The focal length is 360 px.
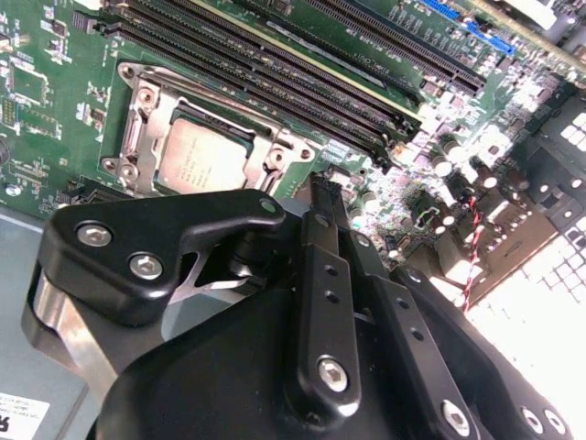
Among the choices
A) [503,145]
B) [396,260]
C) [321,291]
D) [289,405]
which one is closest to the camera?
[289,405]

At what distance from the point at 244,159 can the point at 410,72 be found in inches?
3.54

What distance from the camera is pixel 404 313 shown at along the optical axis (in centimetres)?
8.8

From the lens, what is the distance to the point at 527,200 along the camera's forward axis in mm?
188

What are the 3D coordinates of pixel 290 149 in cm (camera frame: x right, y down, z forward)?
(-0.1, -3.5, 18.7)

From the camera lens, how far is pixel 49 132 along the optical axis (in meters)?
0.194

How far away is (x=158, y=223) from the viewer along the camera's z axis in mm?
84

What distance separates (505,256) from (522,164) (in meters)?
0.048

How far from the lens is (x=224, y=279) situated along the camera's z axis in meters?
0.106

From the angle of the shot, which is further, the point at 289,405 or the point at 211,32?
the point at 211,32

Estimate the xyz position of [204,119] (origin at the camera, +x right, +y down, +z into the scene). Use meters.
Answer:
(-0.044, -0.049, 0.180)

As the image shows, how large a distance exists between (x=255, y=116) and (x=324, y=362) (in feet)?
0.442

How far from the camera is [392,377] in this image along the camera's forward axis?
3.00 inches

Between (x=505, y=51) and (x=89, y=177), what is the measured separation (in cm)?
22.1

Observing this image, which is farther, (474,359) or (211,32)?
(211,32)

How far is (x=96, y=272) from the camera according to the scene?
0.066 m

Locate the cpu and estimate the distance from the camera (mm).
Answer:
(202, 160), 188 mm

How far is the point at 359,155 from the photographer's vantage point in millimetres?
190
